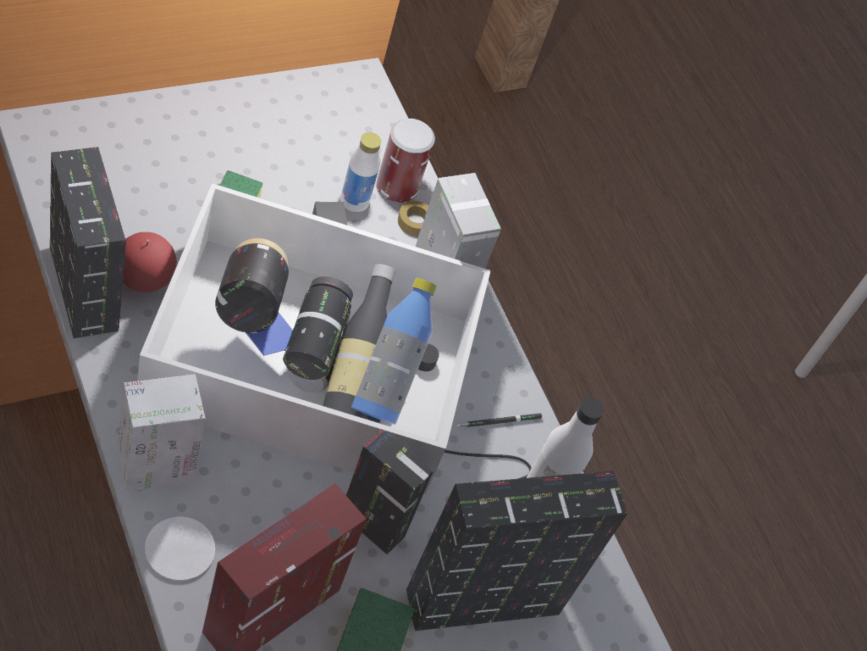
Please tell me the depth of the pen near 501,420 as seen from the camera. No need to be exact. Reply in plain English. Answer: It's about 2.1 m away.
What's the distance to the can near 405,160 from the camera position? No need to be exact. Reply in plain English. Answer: 2.2 m from the camera.
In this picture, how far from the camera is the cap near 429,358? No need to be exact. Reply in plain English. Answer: It's roughly 2.1 m from the lens.
